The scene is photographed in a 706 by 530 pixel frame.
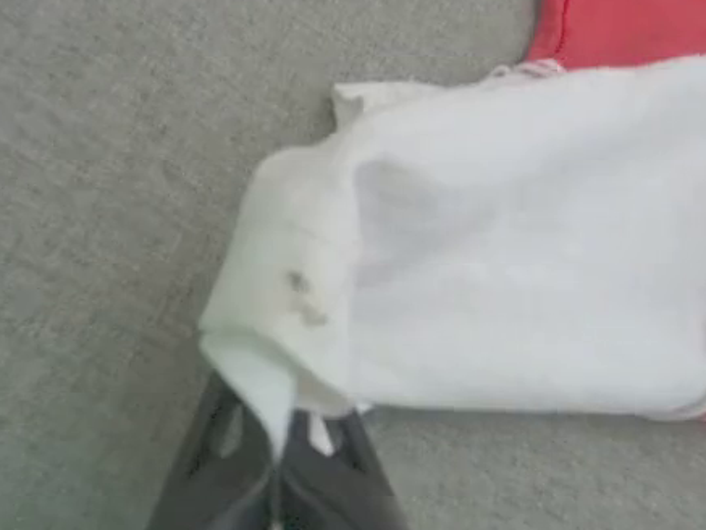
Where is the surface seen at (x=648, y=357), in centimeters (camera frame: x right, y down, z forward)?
(5.2, 1.6, 14.7)

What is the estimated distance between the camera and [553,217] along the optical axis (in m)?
0.137

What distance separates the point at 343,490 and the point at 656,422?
113 millimetres

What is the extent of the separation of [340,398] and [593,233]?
0.236 ft

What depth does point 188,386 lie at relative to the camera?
111 mm

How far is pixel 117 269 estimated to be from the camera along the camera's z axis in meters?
0.112

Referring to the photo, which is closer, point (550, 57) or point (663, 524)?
point (663, 524)

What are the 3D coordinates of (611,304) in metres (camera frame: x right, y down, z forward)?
(0.044, 0.007, 0.143)

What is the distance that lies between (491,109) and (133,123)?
5.8 cm

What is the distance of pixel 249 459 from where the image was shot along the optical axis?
79 mm

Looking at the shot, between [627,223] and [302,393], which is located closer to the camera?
[302,393]

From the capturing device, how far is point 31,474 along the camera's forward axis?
93 millimetres

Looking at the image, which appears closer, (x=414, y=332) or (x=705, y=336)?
(x=414, y=332)

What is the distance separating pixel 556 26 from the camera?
0.735 feet

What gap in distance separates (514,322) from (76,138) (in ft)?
0.249

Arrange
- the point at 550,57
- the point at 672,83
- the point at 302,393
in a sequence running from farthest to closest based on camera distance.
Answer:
1. the point at 550,57
2. the point at 672,83
3. the point at 302,393

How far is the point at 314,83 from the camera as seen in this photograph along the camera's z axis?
0.517 ft

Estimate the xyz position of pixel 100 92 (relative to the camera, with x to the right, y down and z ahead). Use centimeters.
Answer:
(-4.1, -2.8, 12.5)

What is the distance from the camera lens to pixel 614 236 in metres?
0.143

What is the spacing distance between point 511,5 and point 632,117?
94 mm

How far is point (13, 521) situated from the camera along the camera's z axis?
0.294 ft

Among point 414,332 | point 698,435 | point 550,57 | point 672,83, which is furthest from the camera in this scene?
point 550,57

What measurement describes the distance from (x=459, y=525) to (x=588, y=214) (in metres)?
0.057
